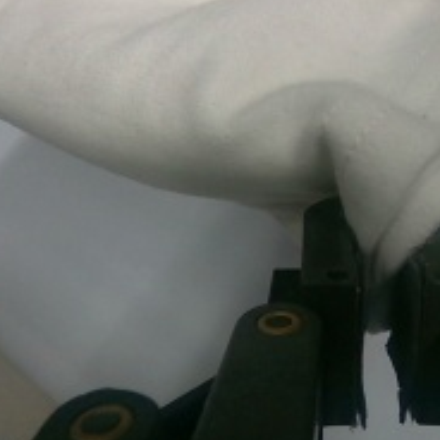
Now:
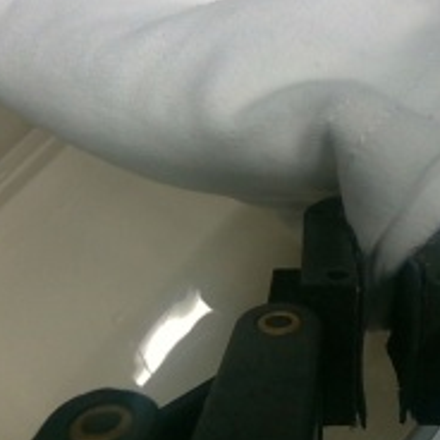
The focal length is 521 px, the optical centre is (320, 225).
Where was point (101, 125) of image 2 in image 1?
moved
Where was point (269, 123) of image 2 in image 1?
moved
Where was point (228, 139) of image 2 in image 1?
moved
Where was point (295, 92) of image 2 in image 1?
moved
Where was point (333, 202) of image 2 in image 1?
on the gripper
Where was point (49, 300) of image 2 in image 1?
out of view
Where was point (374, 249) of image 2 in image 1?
moved
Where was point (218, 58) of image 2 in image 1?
moved
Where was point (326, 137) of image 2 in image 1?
moved
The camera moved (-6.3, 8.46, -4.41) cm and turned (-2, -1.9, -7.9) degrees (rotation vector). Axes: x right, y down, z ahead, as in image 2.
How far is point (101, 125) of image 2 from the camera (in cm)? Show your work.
Match in image 1: it moved, so can't triangulate
Estimated depth ≈ 9.3 cm
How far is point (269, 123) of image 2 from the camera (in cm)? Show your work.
Match in image 1: it moved, so can't triangulate
Estimated depth ≈ 9.2 cm
